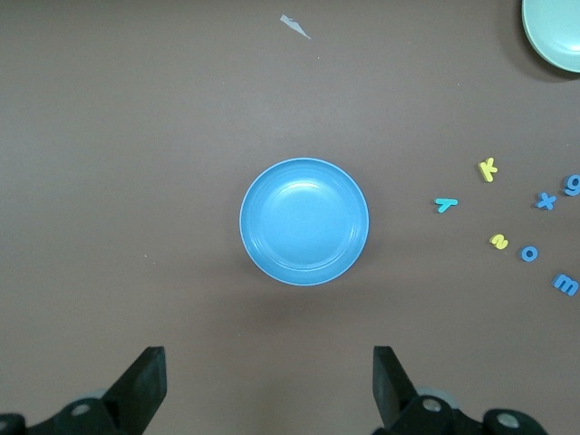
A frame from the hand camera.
<question>Range to pixel (230,294)?
A. 2.374 m
B. 1.174 m
C. 4.803 m
D. 0.580 m</question>
<answer>D</answer>
<question>How far is pixel (377,313) from me, looking through this camera?
A. 0.579 m
B. 0.272 m</question>
<answer>A</answer>
<question>Let me know the depth of pixel (221,329).
A. 0.943 m
B. 0.588 m
C. 0.367 m</question>
<answer>B</answer>
<question>Work out how far pixel (377,313) is from pixel (424,229).
A. 0.104 m
B. 0.156 m</question>
<answer>B</answer>
<question>Estimate depth: pixel (402,353).
A. 0.587 m
B. 1.230 m</question>
<answer>A</answer>
